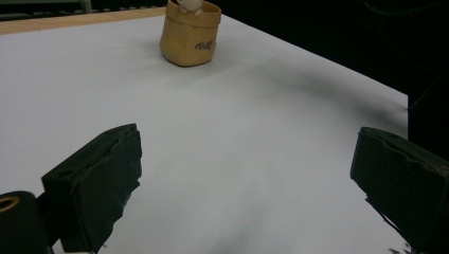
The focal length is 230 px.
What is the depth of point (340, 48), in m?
0.54
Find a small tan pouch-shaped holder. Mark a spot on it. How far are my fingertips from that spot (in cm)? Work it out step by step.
Where the fingertips would meet: pixel (244, 142), depth ≈ 11.4 cm
Small tan pouch-shaped holder: pixel (187, 44), depth ≈ 31.6 cm
Ahead = object depth − fingertip depth = 31.6 − 11.4 = 20.2 cm
Right of the fingertips ≈ -6.0 cm
Down from the fingertips ≈ -12.1 cm
Total distance = √(ahead² + right² + down²) = √(20.2² + (-6.0)² + (-12.1)²) = 24.3 cm
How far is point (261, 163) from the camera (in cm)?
22.6
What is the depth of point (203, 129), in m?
0.25
